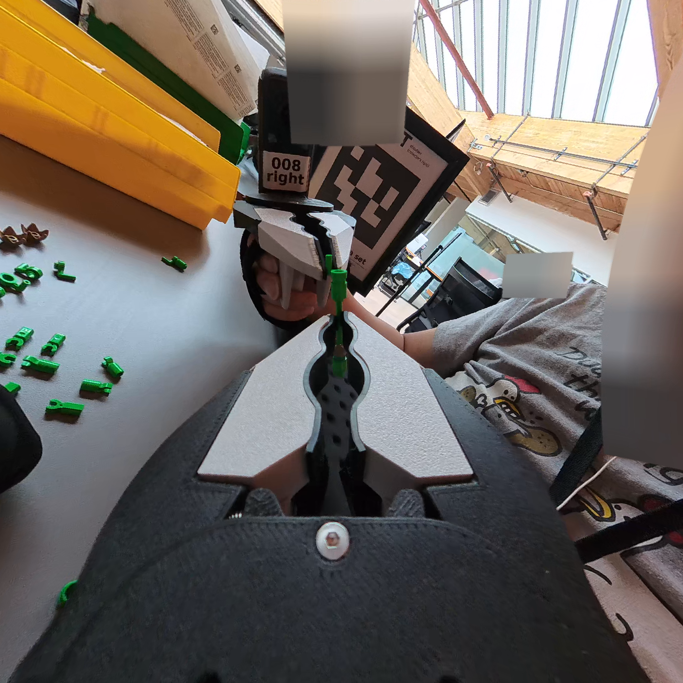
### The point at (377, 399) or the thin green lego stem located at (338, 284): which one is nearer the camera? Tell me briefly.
Going with the point at (377, 399).

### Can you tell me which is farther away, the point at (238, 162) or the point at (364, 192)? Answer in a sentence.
The point at (238, 162) is further.

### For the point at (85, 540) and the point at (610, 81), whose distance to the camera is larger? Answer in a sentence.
I'd go with the point at (610, 81).

